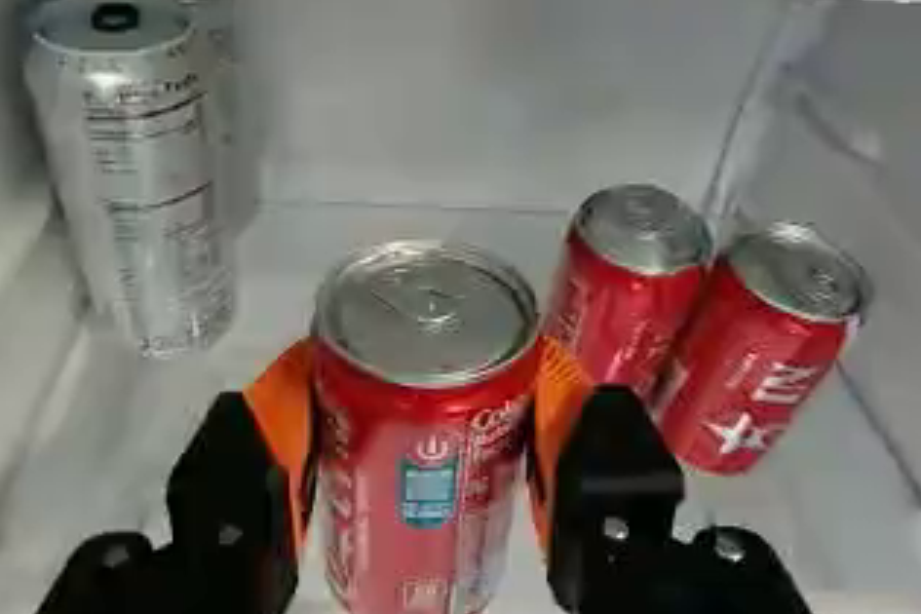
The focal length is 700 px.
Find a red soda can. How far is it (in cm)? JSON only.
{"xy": [431, 501], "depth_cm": 14.1}
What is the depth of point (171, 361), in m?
0.336
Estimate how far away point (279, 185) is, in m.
0.437
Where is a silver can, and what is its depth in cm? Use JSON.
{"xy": [141, 188], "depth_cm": 26.6}
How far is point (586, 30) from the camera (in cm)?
39.2
